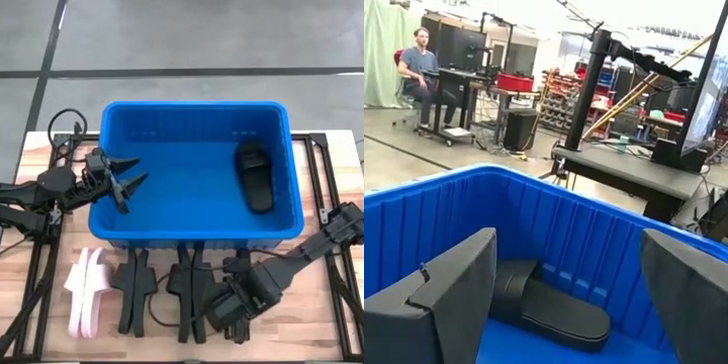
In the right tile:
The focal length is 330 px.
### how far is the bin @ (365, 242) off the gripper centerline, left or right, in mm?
210 millimeters left, approximately.

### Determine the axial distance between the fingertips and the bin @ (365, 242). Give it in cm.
Around 22.9 centimeters to go.

